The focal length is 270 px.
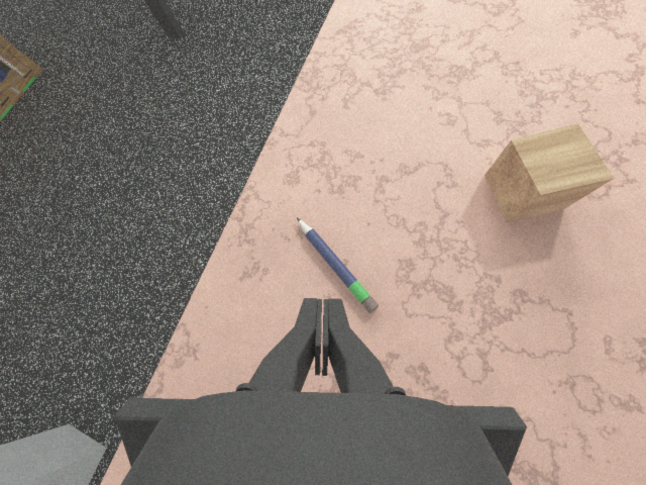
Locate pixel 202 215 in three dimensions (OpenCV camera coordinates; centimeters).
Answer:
(-61.1, -13.5, 134.6)

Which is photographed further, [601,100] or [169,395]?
[601,100]

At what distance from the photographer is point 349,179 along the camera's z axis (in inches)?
8.88

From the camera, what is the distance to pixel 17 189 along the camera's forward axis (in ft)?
5.247

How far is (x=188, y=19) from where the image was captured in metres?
1.888

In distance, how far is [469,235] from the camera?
0.642 feet

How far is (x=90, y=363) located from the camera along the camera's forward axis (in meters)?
1.185

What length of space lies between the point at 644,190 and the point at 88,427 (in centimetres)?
170.3

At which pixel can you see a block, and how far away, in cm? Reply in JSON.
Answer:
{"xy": [545, 173], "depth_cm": 16.0}

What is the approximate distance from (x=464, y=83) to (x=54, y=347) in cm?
181.3

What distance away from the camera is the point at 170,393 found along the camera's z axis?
191mm

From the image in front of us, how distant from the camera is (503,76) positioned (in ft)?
0.774

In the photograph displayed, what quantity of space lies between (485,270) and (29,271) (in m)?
2.050

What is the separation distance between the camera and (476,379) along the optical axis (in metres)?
0.167

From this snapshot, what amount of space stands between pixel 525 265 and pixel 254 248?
0.199 metres

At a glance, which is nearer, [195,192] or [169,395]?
[169,395]

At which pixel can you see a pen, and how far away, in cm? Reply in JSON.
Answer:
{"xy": [339, 268], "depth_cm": 19.3}

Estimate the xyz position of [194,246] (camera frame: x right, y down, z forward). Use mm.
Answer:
(-628, 17, 1297)

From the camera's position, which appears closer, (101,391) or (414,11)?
(414,11)
